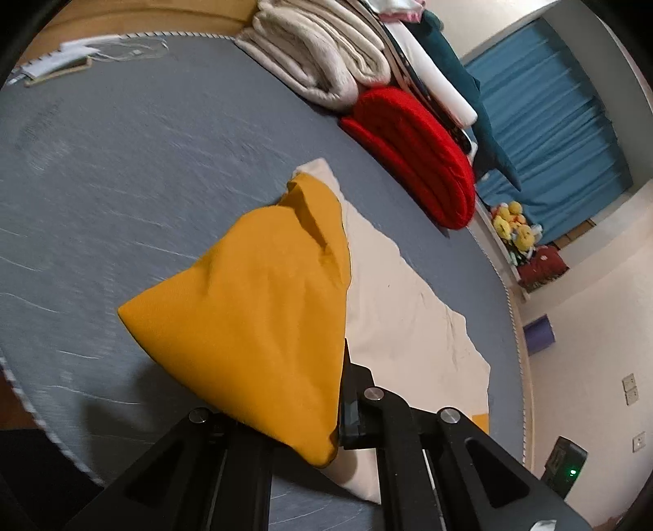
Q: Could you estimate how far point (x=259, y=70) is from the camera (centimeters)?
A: 58.7
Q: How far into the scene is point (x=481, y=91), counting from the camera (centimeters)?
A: 120.0
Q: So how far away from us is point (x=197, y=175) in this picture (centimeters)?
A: 26.9
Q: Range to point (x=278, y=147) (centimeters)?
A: 41.9
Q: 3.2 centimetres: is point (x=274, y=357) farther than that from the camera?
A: yep
